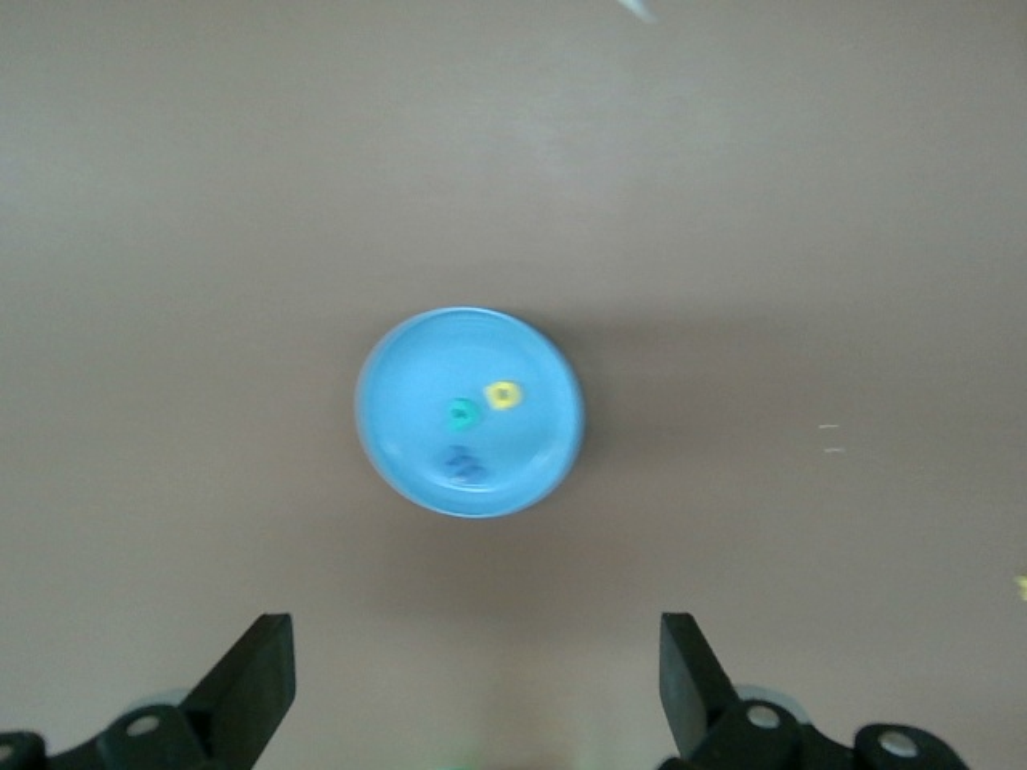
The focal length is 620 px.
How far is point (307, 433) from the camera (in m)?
0.598
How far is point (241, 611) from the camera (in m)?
0.663
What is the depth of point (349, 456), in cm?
60.1
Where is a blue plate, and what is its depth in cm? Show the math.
Location: (469, 400)
Edge pixels: (357, 413), (583, 413)
Size in the image = 583 - 357 = 226 px
Physical size ≈ 20.2 cm
Distance = focal length × physical size / size in the image = 620 × 20.2 / 226 = 55.4 cm
